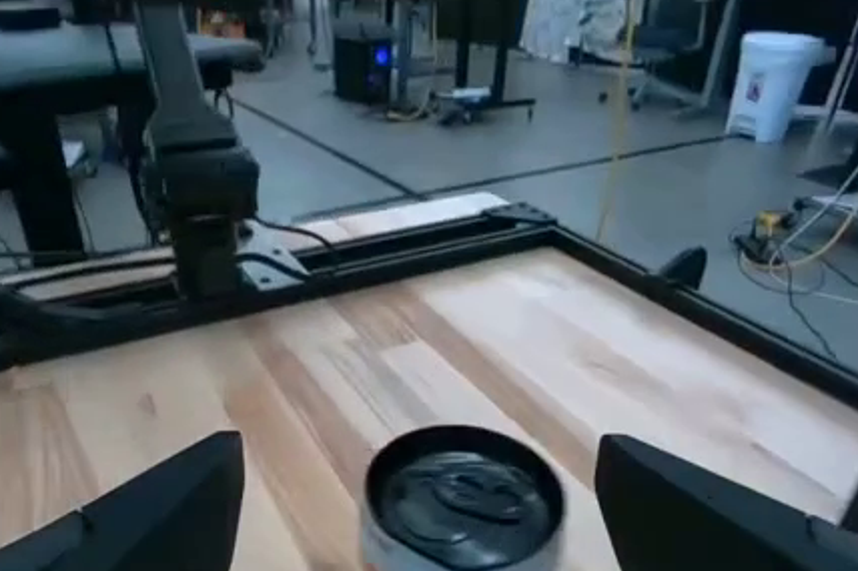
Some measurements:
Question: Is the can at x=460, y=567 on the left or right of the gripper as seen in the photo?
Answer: right

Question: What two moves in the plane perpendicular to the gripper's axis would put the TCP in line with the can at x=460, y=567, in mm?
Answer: right 12 mm and down 47 mm

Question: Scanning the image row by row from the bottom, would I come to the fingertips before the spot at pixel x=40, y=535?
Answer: no

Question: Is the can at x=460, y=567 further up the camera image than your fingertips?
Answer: no

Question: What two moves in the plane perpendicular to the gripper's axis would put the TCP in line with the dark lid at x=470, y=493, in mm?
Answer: right 17 mm and down 39 mm

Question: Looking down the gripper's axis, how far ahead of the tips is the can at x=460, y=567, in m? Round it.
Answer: 0.03 m

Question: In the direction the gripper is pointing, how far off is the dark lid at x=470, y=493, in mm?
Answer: 50 mm

